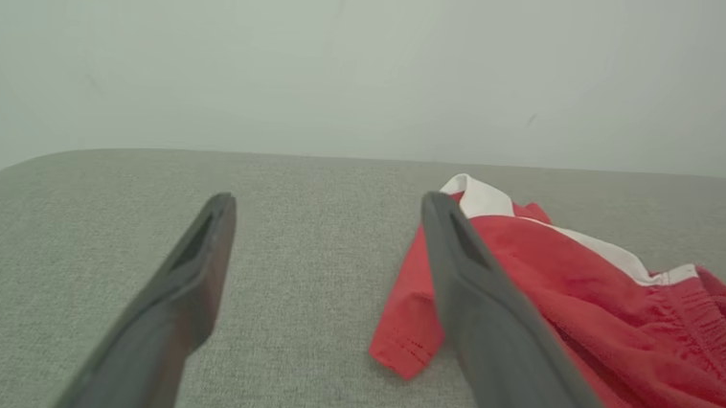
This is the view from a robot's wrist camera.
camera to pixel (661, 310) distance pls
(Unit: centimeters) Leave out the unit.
23.8
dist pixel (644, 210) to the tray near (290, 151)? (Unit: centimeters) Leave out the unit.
Tray not visible
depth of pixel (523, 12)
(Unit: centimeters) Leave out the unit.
57.2
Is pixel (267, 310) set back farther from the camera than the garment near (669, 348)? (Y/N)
Y
